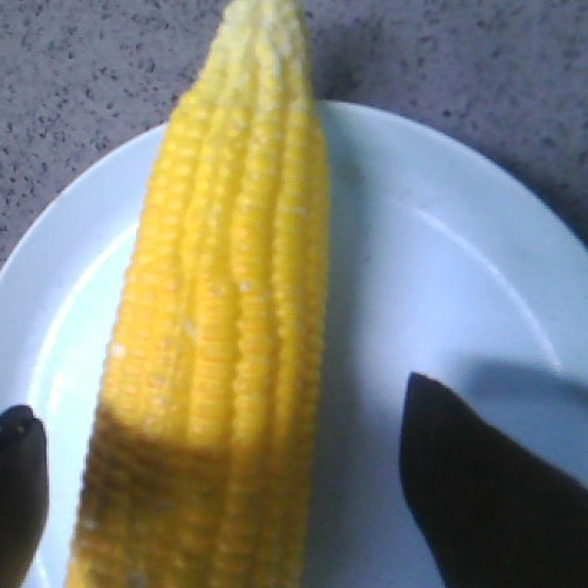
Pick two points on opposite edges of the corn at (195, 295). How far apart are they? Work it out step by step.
Real span ≈ 4.3 cm
Edges: (124, 288), (324, 308)
Span in the image = sqrt((324 - 124)^2 + (308 - 288)^2) = 201 px
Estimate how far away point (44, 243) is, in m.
0.189
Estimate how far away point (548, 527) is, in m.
0.071
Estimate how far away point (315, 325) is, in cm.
12.6
